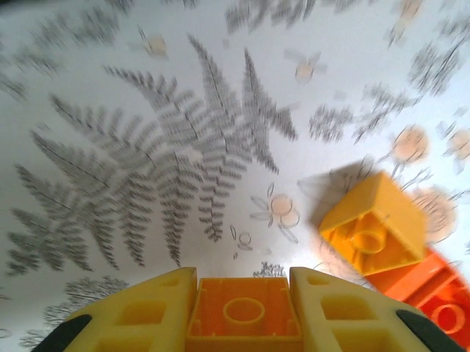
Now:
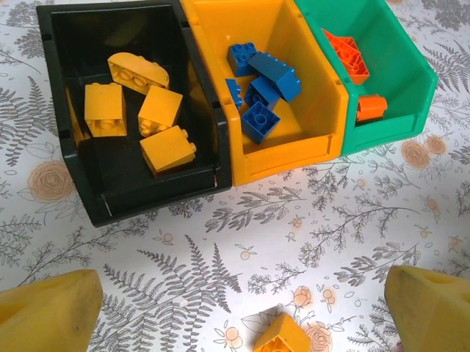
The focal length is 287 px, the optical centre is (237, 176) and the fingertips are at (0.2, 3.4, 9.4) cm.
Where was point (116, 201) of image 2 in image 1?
out of view
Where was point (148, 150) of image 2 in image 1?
out of view
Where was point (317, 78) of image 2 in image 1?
out of view
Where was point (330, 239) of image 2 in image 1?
out of view
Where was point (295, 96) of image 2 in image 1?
out of view
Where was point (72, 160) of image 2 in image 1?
out of view
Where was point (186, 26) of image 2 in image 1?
out of view
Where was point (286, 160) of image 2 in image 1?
out of view
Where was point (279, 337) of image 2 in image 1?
[376, 212]
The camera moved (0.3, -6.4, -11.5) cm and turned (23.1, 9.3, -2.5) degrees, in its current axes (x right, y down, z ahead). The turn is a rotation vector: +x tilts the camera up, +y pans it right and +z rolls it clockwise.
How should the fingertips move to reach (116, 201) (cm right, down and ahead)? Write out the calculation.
Same point in image 1: out of view, so can't triangulate
Depth by eye: about 22.4 cm
Right of the camera = (x - centre x) * depth / focal length = (116 - 237) * 22.4 / 287 = -9.4 cm
Down from the camera = (y - centre y) * depth / focal length = (201 - 176) * 22.4 / 287 = 2.0 cm
From the fingertips = (right, down, depth) - fingertips = (-9.4, 2.0, 22.4) - (0.2, 3.4, 9.4) = (-9.6, -1.4, 13.0) cm
Is that point where the fingertips would close? no
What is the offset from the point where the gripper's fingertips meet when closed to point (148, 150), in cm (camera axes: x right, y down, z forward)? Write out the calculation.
Same point in image 1: out of view, so can't triangulate
Depth by eye: about 25.2 cm
Right of the camera = (x - centre x) * depth / focal length = (148 - 237) * 25.2 / 287 = -7.8 cm
Down from the camera = (y - centre y) * depth / focal length = (150 - 176) * 25.2 / 287 = -2.3 cm
From the fingertips = (right, down, depth) - fingertips = (-7.8, -2.3, 25.2) - (0.2, 3.4, 9.4) = (-8.0, -5.7, 15.8) cm
Is that point where the fingertips would close? no
